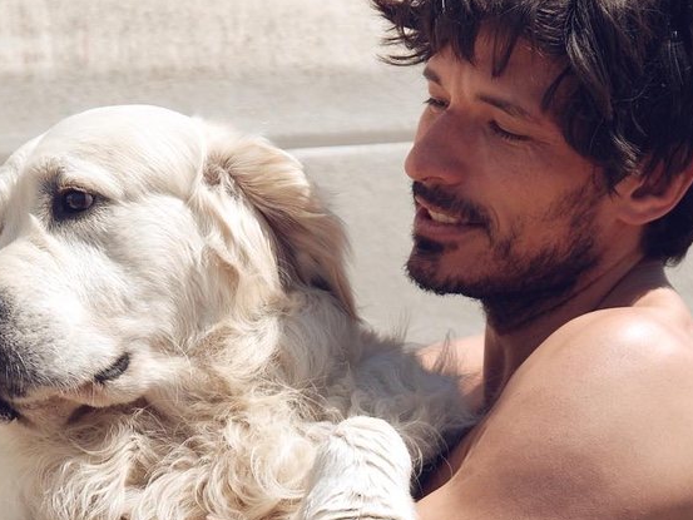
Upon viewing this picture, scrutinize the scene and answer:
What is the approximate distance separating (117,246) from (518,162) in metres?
0.82

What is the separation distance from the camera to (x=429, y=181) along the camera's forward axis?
282 centimetres

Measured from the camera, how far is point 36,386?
269cm

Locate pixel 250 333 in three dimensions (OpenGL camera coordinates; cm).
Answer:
(-20, -15, -288)

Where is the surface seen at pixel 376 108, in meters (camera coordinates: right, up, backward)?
(0.10, 0.50, -4.58)

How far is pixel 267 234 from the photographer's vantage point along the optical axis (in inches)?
117

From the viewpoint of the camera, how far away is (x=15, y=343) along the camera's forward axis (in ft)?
8.70

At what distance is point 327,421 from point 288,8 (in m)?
2.13

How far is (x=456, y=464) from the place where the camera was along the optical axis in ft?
8.63

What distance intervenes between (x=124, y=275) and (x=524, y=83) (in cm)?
88

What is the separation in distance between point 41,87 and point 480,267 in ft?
6.91

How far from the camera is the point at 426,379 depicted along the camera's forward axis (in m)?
2.92

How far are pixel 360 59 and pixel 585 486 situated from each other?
2.45 m

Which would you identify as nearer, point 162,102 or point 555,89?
point 555,89

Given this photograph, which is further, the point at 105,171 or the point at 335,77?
the point at 335,77

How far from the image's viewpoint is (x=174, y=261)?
2.86 metres

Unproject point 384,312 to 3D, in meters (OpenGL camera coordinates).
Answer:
(0.12, -0.17, -4.47)

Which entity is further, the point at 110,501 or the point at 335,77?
the point at 335,77

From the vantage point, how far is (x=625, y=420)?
237 centimetres

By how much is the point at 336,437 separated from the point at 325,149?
7.26 ft

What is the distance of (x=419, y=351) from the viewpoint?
3.09m
